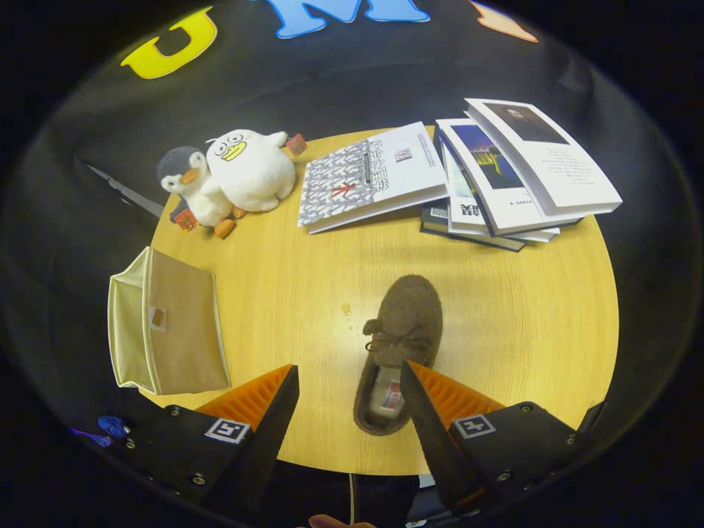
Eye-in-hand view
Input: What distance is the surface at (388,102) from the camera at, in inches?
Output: Roughly 18.0 in from the viewpoint.
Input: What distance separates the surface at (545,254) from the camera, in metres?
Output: Close to 0.287 m.
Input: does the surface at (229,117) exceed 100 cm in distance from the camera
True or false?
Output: False
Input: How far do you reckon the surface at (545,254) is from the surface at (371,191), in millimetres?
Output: 294 mm or so.
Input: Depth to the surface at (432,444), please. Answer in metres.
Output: 0.070 m, roughly.
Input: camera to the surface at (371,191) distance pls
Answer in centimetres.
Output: 32.6 cm or so.
